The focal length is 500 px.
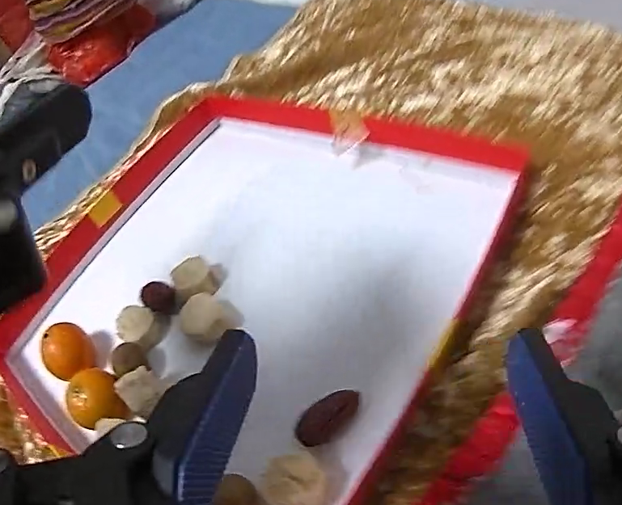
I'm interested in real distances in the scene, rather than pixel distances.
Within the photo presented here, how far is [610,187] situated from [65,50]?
0.65 m

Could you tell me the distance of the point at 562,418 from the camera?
3.13 inches

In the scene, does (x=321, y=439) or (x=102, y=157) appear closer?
(x=321, y=439)

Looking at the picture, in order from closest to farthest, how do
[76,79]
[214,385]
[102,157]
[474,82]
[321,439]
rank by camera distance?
[214,385] → [321,439] → [474,82] → [102,157] → [76,79]

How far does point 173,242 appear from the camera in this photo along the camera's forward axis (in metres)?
0.32

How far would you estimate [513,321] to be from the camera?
0.682ft

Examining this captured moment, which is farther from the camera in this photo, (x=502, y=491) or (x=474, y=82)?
(x=474, y=82)

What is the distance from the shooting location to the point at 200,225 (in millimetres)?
321

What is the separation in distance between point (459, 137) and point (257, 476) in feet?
0.67

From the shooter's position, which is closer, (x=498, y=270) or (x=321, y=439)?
(x=321, y=439)

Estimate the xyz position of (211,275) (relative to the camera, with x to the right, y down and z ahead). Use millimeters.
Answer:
(-55, 13, 272)

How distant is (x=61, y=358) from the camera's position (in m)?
0.25

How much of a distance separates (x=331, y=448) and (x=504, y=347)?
86 mm

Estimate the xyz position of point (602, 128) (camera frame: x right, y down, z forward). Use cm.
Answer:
(17.4, -7.4, 25.7)

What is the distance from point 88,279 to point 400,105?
24.9 centimetres

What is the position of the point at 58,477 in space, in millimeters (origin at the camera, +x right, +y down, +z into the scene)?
(-46, 40, 74)

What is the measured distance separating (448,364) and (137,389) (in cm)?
14.3

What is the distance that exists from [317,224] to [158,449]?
0.22m

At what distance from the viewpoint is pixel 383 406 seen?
8.14 inches

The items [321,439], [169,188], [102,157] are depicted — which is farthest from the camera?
[102,157]

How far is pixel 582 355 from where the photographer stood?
18.3 centimetres

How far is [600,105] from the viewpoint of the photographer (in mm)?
267

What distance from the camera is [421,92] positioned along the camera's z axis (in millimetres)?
332
